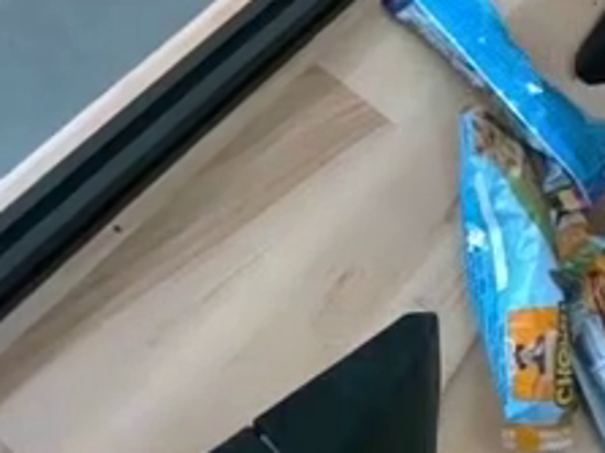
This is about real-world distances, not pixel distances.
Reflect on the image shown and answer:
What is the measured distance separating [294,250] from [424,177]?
0.056 metres

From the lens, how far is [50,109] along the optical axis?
4.503ft

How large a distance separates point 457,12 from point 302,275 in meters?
0.118

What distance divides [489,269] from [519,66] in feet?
0.258

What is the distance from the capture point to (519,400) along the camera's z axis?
27.1cm

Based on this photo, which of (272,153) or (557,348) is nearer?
(557,348)

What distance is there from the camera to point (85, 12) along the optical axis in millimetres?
1435

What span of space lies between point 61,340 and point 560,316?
6.63 inches

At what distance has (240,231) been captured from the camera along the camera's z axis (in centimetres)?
33.4

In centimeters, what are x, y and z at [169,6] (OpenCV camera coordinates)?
(-19.4, -33.8, 142.2)

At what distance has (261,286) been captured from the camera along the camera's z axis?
32.5 centimetres

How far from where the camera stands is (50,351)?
0.324 meters

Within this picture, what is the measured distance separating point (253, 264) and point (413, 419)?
0.791 ft

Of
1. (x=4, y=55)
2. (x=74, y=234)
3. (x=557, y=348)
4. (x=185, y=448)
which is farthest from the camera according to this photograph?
(x=4, y=55)

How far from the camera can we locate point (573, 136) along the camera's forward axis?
300 mm

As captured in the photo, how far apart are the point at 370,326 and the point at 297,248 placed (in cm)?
4.0

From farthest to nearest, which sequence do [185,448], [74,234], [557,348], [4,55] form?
[4,55], [74,234], [185,448], [557,348]

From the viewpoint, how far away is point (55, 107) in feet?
4.507

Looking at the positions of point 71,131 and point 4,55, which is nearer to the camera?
point 71,131

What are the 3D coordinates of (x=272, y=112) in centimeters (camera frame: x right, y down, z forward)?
(-1.0, -4.4, 35.3)

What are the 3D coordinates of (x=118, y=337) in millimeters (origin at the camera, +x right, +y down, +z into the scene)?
(-60, 38, 323)

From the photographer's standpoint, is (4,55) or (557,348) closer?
(557,348)

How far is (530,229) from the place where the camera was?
29.3 centimetres
